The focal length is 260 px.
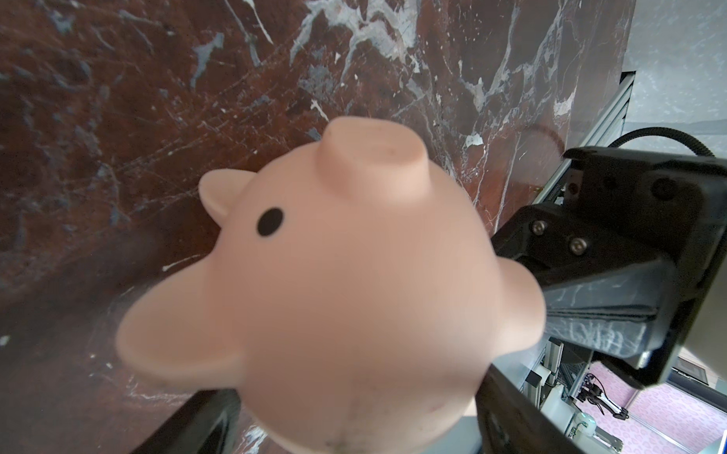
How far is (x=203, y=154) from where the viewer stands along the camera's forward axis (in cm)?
10.7

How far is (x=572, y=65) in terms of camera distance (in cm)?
31.0

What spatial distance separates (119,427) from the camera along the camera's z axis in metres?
0.115

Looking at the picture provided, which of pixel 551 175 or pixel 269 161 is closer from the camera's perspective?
pixel 269 161

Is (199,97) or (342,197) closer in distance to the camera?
(342,197)

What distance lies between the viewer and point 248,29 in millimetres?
105

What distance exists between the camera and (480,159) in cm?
24.2

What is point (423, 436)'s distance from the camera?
72 mm

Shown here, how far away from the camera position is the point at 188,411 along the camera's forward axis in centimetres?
7.0

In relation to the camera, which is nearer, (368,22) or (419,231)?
(419,231)

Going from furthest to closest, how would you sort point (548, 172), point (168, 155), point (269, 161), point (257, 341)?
point (548, 172)
point (269, 161)
point (168, 155)
point (257, 341)

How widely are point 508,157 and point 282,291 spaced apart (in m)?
0.285

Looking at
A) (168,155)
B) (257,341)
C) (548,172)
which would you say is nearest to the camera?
(257,341)

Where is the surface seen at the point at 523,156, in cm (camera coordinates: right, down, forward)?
(17.8, -7.3, 29.8)

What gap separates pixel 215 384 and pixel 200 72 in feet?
0.331

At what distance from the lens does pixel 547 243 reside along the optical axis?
134 mm

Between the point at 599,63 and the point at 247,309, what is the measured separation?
0.513 meters

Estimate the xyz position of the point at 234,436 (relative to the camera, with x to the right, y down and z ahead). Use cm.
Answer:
(-4.4, 6.7, 8.9)

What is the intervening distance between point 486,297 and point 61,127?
0.137 m

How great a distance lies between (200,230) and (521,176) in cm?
32.6

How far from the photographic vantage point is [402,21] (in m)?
0.149

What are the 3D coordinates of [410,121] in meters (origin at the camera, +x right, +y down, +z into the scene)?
(0.030, -0.064, 0.174)
